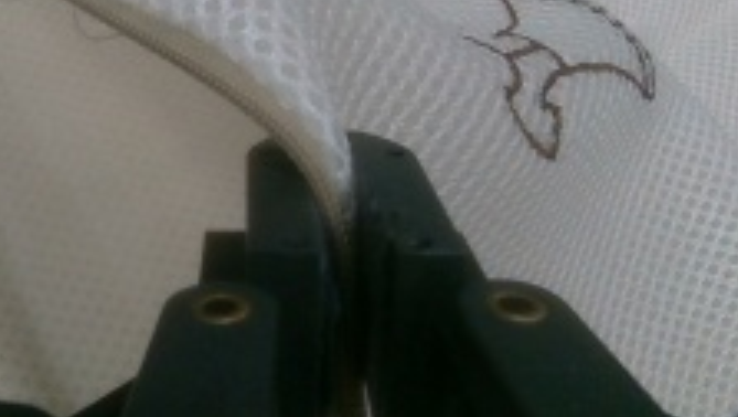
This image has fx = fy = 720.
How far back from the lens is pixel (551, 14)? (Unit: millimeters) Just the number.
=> 263
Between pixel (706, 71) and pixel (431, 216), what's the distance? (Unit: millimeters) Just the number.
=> 238
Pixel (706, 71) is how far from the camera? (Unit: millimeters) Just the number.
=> 287
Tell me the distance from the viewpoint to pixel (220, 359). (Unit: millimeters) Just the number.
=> 63
